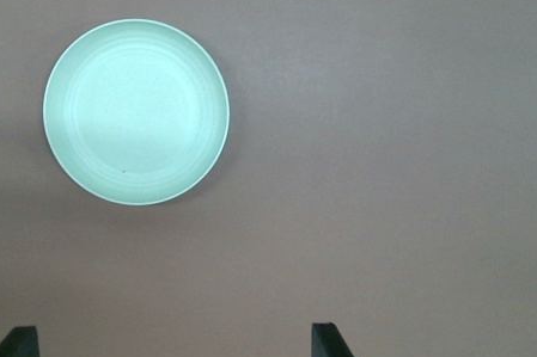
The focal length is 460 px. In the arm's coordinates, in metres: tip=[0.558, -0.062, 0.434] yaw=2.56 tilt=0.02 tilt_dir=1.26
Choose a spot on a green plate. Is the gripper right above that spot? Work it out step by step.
Green plate: at (138, 111)
Going straight down, the gripper lands at: (192, 167)
Gap right in the image ~ -0.067 m
Gap up in the image ~ 0.069 m
Image right, in the arm's axes = (cos(yaw), sin(yaw)) = (cos(2.56), sin(2.56)) = (-0.836, 0.549)
Image up, in the arm's axes = (-sin(yaw), cos(yaw)) = (-0.549, -0.836)
Move = gap right * image right + gap up * image up = -0.067 * (-0.836, 0.549) + 0.069 * (-0.549, -0.836) = (0.018, -0.094) m
New position = tip + move = (0.558, -0.062) + (0.018, -0.094) = (0.576, -0.156) m
Length of the move = sqrt(0.018**2 + (-0.094)**2) = 0.096 m
Lined up (within 0.02 m)? 0.096 >= 0.02, so no
